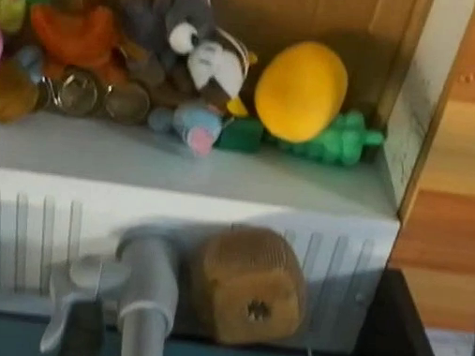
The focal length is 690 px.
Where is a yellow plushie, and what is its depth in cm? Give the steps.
Location: (304, 77)
Edge pixels: (266, 126), (337, 55)
Size in the image = √((337 - 266)² + (126 - 55)²) = 100 px
Real size ≈ 6.5 cm
Distance from the camera = focal length · real size / size in the image = 690 · 6.5 / 100 = 44.9 cm
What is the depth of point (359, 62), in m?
0.481
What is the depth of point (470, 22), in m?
0.391
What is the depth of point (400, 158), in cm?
46.3
